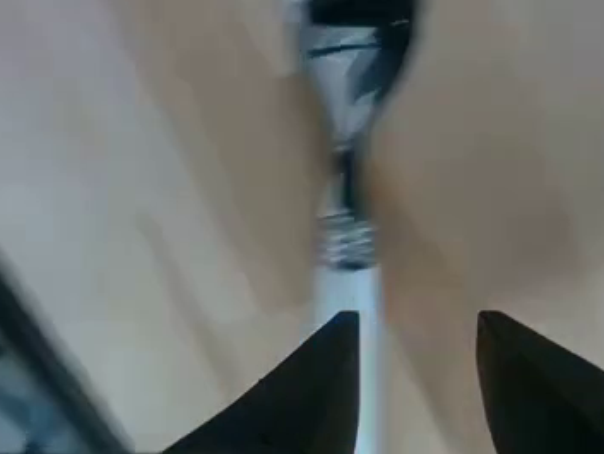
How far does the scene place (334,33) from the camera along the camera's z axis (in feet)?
0.329

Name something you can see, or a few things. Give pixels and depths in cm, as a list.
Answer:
- white-handled fork (349, 266): 11.9 cm

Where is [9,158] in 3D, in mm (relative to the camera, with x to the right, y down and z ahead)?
(-71, -17, 149)

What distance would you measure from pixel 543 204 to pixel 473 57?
0.030m

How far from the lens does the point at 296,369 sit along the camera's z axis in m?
0.080

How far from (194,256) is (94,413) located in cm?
7.3

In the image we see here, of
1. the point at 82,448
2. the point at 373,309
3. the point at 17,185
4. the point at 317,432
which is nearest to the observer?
the point at 317,432

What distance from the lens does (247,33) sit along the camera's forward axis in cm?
11.2

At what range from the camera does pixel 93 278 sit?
0.509 ft

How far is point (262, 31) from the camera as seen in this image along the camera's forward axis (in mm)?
110

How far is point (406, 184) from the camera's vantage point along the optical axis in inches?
4.36

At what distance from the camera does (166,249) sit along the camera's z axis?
0.141 meters

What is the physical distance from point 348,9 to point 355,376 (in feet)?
0.204

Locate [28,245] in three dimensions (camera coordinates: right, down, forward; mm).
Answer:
(-72, 5, 159)

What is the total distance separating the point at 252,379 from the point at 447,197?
7.4 cm

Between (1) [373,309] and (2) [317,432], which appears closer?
(2) [317,432]

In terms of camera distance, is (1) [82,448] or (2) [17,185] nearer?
(2) [17,185]

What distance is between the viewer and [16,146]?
14.6 centimetres
